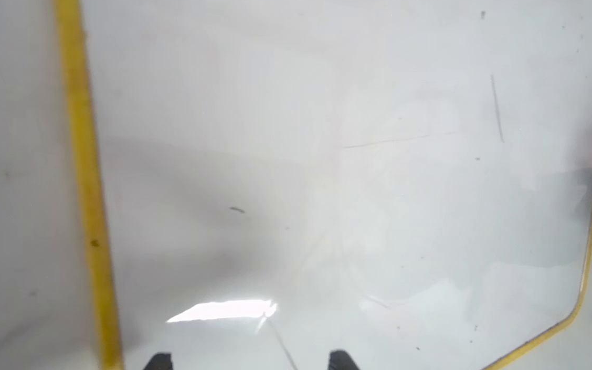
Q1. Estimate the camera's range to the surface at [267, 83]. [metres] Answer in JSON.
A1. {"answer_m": 0.11}

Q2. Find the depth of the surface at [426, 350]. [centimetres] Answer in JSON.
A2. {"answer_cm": 18}

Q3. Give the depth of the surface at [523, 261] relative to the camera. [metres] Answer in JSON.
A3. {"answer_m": 0.22}

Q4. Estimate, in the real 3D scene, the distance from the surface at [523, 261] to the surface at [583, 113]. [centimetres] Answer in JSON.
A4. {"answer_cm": 9}

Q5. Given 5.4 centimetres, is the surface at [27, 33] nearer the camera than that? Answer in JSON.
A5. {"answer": false}

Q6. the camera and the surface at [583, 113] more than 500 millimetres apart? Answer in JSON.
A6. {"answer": false}

